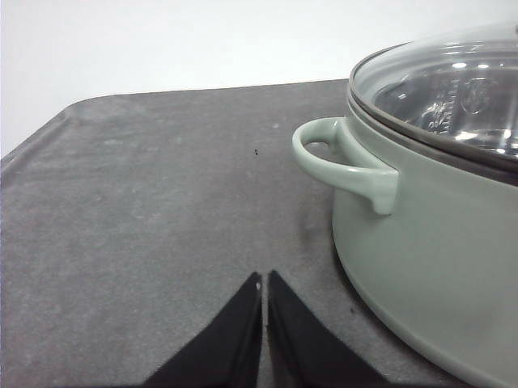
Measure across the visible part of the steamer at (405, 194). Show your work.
Real size ≈ 21.8 cm
Endpoints: (405, 43), (405, 342)
Size in the image = 342 − 43 = 299 px
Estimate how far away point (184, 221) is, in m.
0.363
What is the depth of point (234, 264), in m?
0.306
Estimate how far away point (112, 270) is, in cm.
31.0
